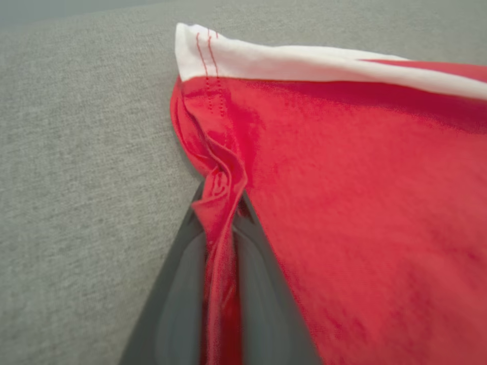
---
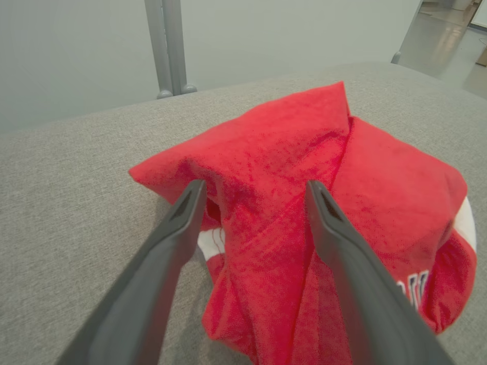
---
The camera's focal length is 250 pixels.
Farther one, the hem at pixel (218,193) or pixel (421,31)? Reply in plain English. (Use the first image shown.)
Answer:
Farther: pixel (421,31)
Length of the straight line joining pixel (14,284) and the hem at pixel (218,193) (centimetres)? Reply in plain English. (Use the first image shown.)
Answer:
Roughly 7.4 cm in a straight line.
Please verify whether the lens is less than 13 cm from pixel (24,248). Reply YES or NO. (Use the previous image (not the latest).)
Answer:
YES
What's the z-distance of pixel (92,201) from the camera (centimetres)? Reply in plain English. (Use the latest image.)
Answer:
About 18.9 cm.
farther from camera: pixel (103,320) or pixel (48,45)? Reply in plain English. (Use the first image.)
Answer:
My answer is pixel (48,45).
